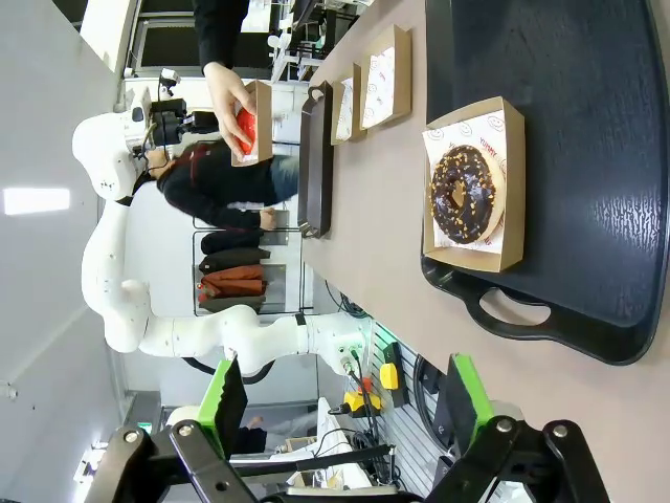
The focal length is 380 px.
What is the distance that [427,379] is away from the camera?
0.721 m

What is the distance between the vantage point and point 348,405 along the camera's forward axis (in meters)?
0.970

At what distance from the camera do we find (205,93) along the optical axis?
13.040ft

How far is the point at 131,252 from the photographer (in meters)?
3.869

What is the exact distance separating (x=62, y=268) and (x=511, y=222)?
3255 millimetres

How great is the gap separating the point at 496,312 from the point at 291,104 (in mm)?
4351

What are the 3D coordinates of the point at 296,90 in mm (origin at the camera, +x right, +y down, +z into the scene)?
(-466, -2006, 4188)

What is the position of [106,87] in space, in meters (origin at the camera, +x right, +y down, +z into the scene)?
(-2.437, -1.826, 3.213)

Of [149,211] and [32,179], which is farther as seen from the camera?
[149,211]

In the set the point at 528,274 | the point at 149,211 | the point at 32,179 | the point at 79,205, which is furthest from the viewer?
the point at 149,211

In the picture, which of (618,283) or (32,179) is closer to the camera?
(618,283)

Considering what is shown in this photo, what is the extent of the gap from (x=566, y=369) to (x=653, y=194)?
152 millimetres

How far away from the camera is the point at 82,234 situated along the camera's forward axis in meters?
2.960

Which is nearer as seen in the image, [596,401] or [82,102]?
[596,401]

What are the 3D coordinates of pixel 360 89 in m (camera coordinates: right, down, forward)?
(0.045, -0.310, 0.644)

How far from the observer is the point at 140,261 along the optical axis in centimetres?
390.9

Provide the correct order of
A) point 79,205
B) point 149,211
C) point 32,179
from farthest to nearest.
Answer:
point 149,211, point 79,205, point 32,179

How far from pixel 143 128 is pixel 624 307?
0.733m

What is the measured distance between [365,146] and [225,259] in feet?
11.595

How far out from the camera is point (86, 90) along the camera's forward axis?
272.2cm

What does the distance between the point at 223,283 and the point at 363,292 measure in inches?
137.99

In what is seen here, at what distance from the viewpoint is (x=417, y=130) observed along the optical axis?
48.7 cm

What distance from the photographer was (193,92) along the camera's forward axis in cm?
393.6
